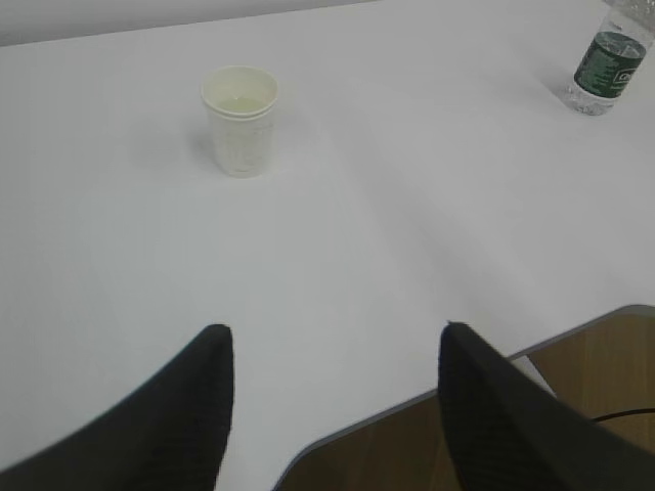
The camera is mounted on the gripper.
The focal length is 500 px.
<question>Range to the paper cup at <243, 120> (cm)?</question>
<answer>Depth: 44.2 centimetres.</answer>
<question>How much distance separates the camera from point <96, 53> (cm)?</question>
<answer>It's roughly 62.2 centimetres from the lens.</answer>
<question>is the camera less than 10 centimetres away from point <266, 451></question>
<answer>no</answer>
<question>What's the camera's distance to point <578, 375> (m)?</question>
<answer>Close to 1.163 metres.</answer>
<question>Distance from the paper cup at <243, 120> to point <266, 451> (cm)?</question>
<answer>About 26.7 centimetres.</answer>
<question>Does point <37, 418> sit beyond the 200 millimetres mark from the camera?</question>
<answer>yes</answer>
